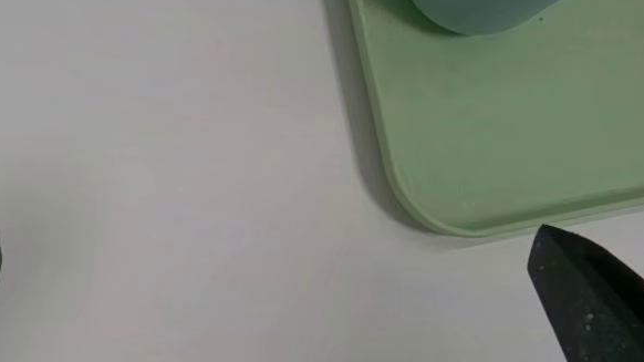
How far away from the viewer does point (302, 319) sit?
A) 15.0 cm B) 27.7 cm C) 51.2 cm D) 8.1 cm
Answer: B) 27.7 cm
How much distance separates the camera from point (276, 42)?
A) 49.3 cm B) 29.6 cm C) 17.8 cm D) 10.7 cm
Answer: B) 29.6 cm
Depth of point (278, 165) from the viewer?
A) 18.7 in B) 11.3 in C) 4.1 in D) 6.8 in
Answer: B) 11.3 in
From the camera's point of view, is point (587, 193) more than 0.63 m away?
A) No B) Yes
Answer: A) No
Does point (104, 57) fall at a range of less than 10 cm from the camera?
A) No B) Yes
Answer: A) No
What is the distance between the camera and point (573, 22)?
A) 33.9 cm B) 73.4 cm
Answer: A) 33.9 cm
